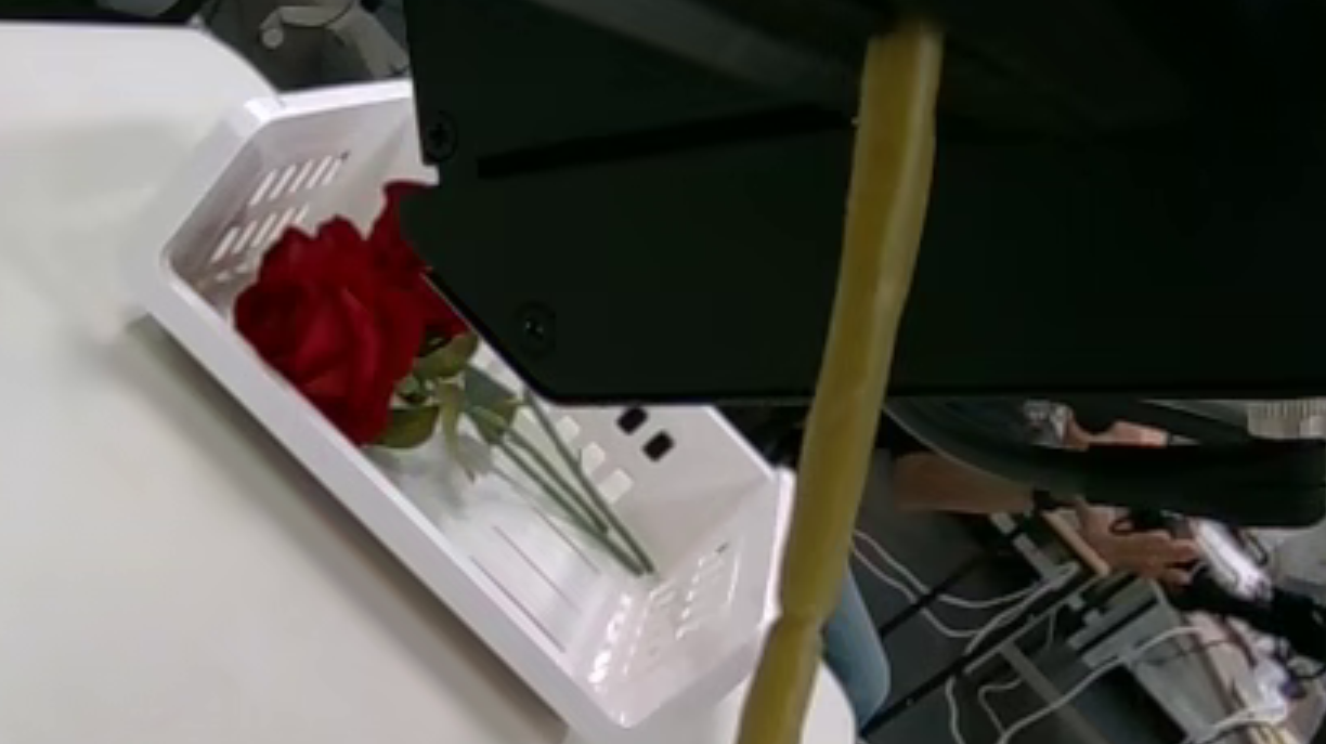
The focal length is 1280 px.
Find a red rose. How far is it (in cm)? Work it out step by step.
Location: (329, 316)
Opposite edges: (265, 262), (404, 374)
Size in pixels = √((404 − 265)² + (374 − 262)²) = 179 px
True size ≈ 9.0 cm
Distance from the camera = focal length × true size ÷ size in pixels = 1280 × 9.0 ÷ 179 = 64.4 cm
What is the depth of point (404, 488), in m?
0.696
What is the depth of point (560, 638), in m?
0.710
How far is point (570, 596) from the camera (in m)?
0.752
